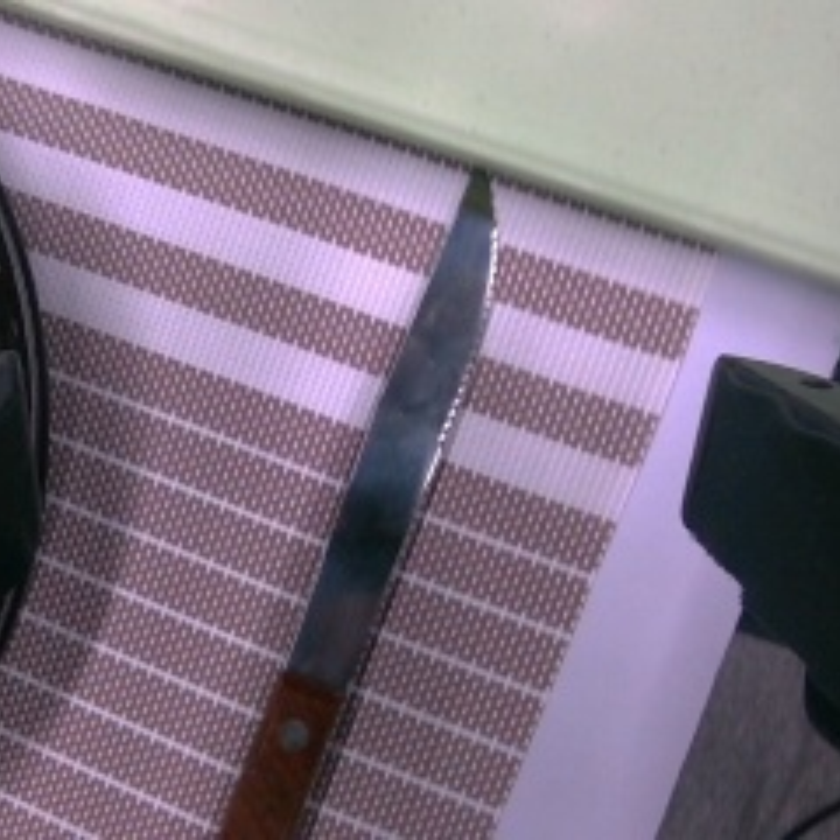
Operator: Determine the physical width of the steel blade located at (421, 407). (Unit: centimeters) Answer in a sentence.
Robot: A grasp on the steel blade located at (421, 407) requires a jaw opening of about 1.5 centimeters.
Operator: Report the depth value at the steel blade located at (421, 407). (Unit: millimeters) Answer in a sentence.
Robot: From the lens, the steel blade located at (421, 407) is about 149 millimeters away.
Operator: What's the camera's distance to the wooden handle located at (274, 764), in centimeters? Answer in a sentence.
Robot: From the lens, the wooden handle located at (274, 764) is about 14.7 centimeters away.
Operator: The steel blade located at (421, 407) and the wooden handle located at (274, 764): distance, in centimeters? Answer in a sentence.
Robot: distance from the steel blade located at (421, 407) to the wooden handle located at (274, 764) is roughly 7.5 centimeters
